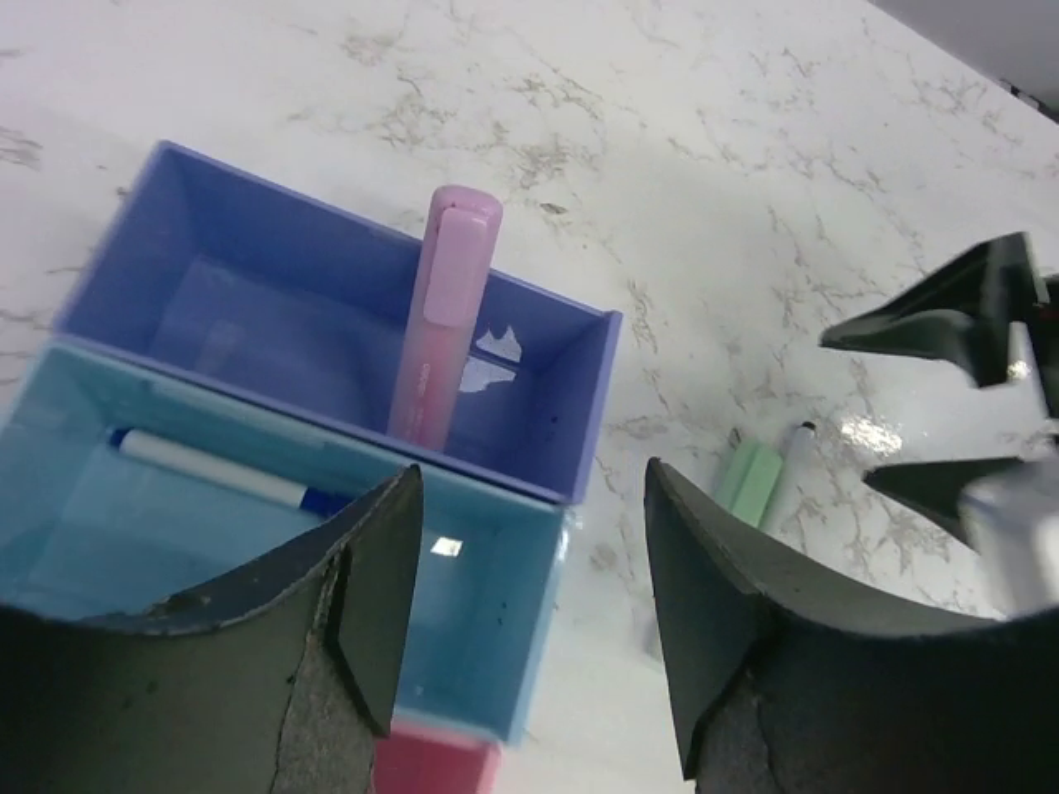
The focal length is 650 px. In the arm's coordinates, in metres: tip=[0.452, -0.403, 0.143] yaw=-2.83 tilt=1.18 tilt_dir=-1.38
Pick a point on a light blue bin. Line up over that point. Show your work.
Light blue bin: pixel (105, 533)
Spot straight below the gripper: (445, 531)
Error right in the picture: about -0.126 m
Error up in the picture: about -0.005 m
Picture right, in the arm's axes = (cos(yaw), sin(yaw)) = (cos(-2.83), sin(-2.83)) = (-0.952, -0.307)
Picture up, in the arm's axes = (-sin(yaw), cos(yaw)) = (0.307, -0.952)
Move = error right * picture right + error up * picture up = -0.126 * (-0.952, -0.307) + (-0.005) * (0.307, -0.952) = (0.118, 0.043) m
Target = tip + move = (0.452, -0.403) + (0.118, 0.043) = (0.570, -0.360) m
Distance to move = sqrt(0.118^2 + 0.043^2) = 0.126 m
Already lined up (within 0.02 m)? 0.126 >= 0.02, so no
